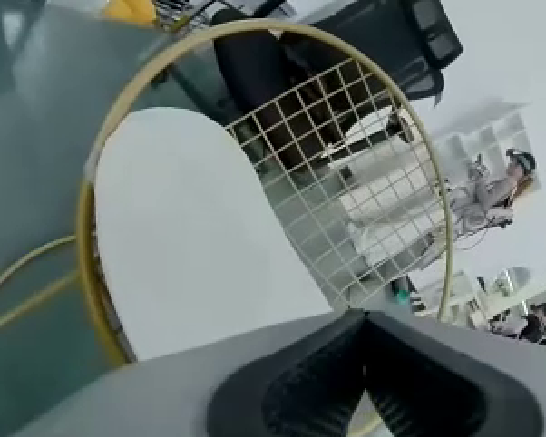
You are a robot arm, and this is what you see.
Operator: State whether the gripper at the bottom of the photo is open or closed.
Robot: Closed, or nearly closed
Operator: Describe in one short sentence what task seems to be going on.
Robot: The gripper seems to be handling or approaching a round-rimmed wire basket with a flat white object in it.
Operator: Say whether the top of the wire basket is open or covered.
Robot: Open
Operator: Tell me the distance between the camera and the spot at column 184, row 236.
Robot: 26.1 centimetres
